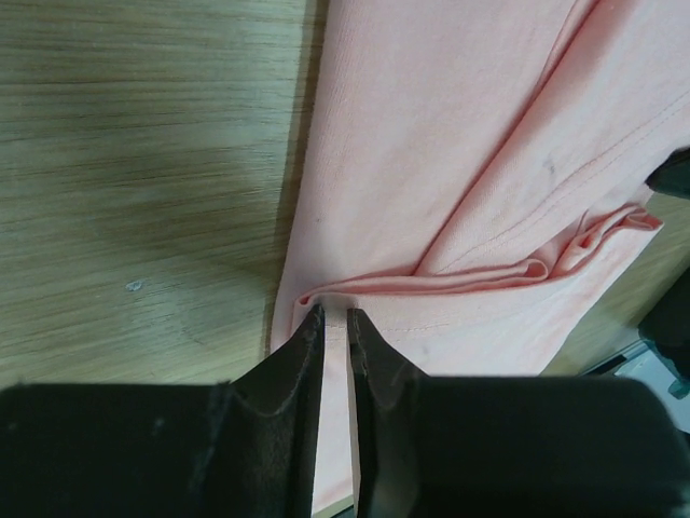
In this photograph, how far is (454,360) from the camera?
0.768 ft

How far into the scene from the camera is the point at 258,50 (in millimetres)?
88

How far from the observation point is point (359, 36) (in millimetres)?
96

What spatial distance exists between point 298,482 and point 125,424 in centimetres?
4.0

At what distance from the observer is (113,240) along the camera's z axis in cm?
9.8

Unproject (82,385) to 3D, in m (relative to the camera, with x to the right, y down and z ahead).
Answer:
(-0.021, 0.010, 0.034)

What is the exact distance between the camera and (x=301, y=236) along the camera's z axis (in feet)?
0.42

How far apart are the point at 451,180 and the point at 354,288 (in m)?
0.05

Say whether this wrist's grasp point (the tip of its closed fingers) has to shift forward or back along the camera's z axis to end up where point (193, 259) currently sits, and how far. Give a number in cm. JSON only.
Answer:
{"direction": "back", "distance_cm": 3.6}

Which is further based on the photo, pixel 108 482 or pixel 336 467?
pixel 336 467

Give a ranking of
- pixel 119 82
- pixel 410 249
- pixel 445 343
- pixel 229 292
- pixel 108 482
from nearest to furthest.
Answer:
pixel 108 482
pixel 119 82
pixel 229 292
pixel 410 249
pixel 445 343

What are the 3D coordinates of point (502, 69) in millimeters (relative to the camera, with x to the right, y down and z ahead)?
(47, -58, 127)

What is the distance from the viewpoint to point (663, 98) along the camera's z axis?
182 mm

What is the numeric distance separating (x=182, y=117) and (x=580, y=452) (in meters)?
0.09

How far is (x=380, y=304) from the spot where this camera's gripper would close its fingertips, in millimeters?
20

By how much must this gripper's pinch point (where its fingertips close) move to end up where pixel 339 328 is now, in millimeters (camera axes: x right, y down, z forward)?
(1, 7, 11)

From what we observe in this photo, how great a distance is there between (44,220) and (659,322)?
60.0 centimetres

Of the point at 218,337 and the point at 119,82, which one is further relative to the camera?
the point at 218,337

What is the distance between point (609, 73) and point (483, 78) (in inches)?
2.29

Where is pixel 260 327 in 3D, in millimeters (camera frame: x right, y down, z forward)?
(-30, 23, 146)

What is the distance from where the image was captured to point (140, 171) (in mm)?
91

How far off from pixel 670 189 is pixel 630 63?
101 mm

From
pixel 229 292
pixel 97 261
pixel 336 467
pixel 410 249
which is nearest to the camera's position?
pixel 97 261

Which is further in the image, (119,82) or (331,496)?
(331,496)

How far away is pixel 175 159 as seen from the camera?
3.68 inches

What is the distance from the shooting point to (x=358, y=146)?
11.6 cm

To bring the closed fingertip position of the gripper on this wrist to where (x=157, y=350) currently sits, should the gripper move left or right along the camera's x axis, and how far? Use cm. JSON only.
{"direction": "left", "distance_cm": 5.4}
